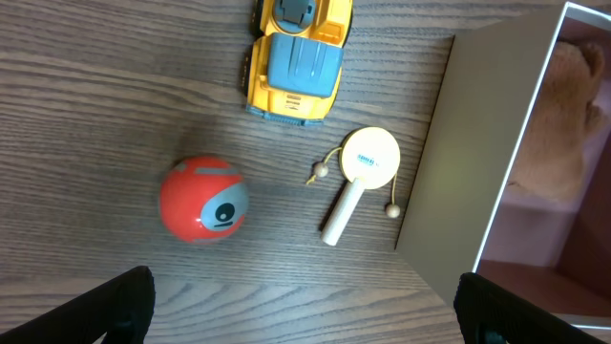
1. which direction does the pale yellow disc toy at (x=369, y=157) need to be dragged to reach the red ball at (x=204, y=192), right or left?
left
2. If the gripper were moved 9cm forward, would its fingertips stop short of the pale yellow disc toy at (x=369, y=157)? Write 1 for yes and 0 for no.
1
